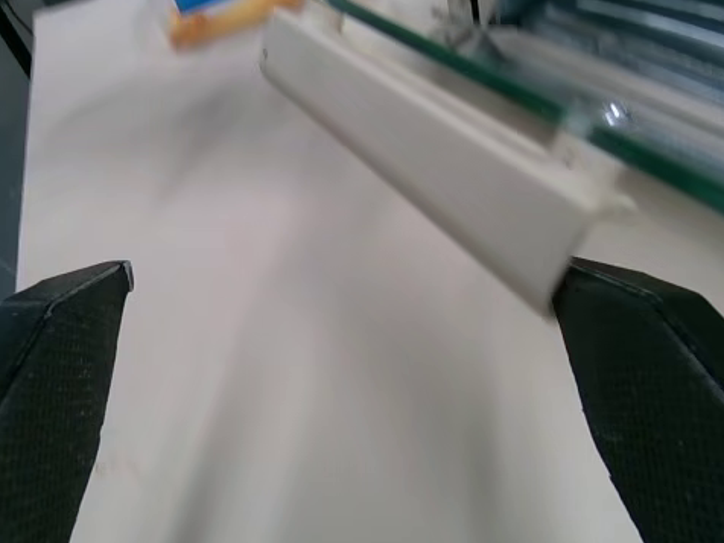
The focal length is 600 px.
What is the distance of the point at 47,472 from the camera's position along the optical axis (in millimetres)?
68

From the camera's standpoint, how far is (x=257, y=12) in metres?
0.408

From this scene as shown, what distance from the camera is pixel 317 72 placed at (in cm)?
14.1

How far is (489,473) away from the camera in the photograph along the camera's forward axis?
0.167m

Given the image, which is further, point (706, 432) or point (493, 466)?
point (493, 466)

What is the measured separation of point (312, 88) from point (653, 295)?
0.307ft

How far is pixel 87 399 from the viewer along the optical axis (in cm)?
8.0

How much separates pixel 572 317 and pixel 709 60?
0.189m

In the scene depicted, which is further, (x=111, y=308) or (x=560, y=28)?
(x=560, y=28)

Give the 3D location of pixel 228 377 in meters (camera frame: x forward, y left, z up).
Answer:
(0.207, 0.046, -0.037)

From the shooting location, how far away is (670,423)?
0.073 m

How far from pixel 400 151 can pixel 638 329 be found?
59 millimetres

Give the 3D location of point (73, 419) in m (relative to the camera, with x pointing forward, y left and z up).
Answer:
(0.075, 0.037, -0.019)

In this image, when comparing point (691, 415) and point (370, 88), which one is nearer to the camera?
point (691, 415)

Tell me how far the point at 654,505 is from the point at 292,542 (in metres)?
0.116

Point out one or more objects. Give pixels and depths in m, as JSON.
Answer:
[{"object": "food container", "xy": [222, 0], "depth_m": 0.392}]

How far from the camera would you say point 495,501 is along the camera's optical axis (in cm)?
16.2

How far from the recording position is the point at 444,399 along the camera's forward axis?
0.603 feet
